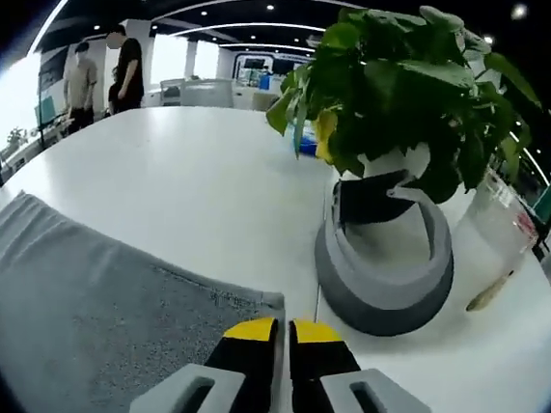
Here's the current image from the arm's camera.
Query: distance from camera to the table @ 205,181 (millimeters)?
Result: I'd say 286 millimeters.
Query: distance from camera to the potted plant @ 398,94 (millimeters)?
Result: I'd say 109 millimeters.
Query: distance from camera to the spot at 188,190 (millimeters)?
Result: I'd say 261 millimeters.
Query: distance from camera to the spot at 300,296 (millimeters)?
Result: I'd say 154 millimeters.
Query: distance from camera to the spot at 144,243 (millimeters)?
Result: I'd say 173 millimeters.
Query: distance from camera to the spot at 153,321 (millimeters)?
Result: I'd say 113 millimeters.
